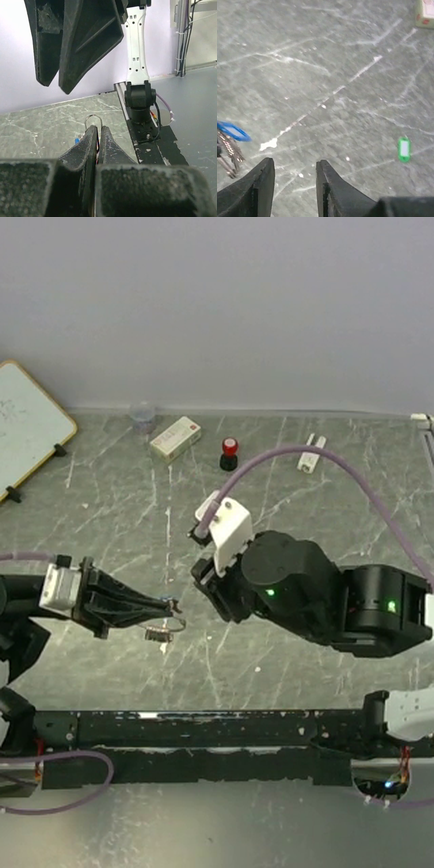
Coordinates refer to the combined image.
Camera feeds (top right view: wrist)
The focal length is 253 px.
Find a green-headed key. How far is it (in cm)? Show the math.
Pixel: (404, 149)
Opposite edges: (404, 137), (404, 162)
Size in the image = 162 - 137 = 25 px
Actual size ≈ 5.0 cm
Distance = focal length * actual size / size in the image = 253 * 5.0 / 25 = 50.6 cm
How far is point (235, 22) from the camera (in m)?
0.522
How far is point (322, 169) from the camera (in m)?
0.125
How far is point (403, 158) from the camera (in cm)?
49.3
